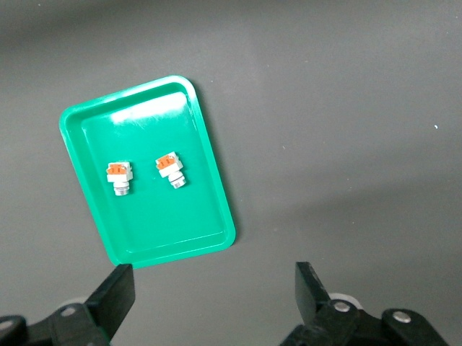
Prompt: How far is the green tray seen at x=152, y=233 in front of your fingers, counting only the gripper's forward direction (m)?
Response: Approximately 0.401 m.

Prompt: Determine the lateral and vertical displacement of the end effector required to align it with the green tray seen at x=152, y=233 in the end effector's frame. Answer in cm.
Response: Left by 15.5 cm, down by 9.2 cm.

